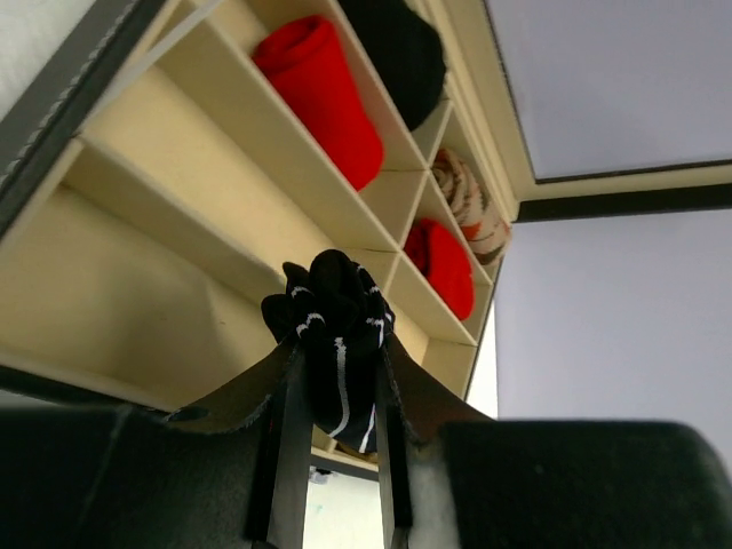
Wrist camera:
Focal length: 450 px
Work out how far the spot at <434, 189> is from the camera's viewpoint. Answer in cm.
28.8 cm

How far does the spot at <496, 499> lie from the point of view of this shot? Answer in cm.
3.0 cm

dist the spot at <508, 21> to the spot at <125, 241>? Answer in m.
0.264 m

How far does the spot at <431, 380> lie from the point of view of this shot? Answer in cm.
9.5 cm

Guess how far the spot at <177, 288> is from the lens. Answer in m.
0.191 m

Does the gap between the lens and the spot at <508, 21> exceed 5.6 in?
yes

